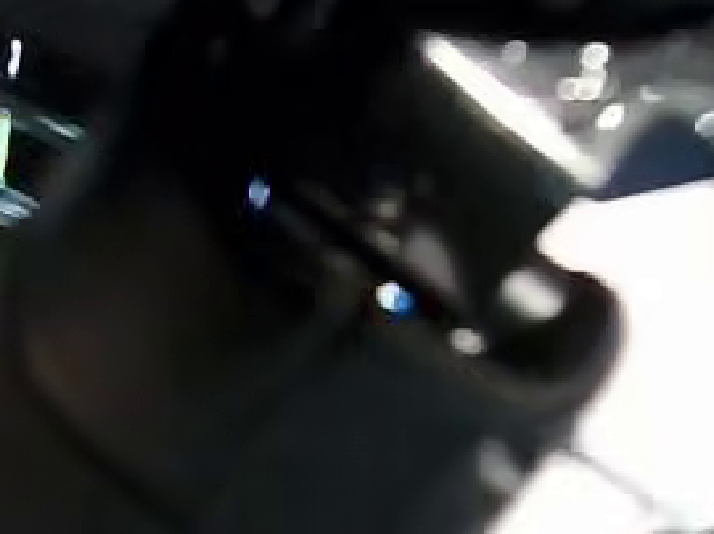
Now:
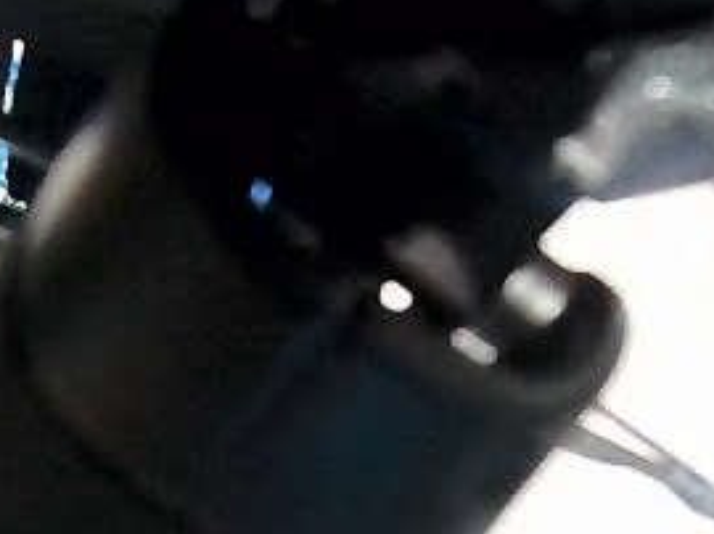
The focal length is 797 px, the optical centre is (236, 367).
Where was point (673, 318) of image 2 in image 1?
[652, 259]
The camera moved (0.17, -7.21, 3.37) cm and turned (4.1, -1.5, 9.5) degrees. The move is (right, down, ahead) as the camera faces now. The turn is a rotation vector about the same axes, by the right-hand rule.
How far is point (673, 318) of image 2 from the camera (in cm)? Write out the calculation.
In image 1: (652, 259)
Lens distortion: small
Corrected for the turn = (652, 259) rotated by (-4.1, 1.5, -9.5) degrees = (655, 246)
Shift in y = 246 - 318 = -72 px
Pixels from centre = 246 - 367 = -121 px
Depth = (focal length · move down - pixels from centre · move ahead) / shift = (797 · (-7.21) - (-121) · 3.37) / (-72) = (-5746.37 - (-407.77)) / (-72) = -5338.6 / (-72) = 74.1 cm
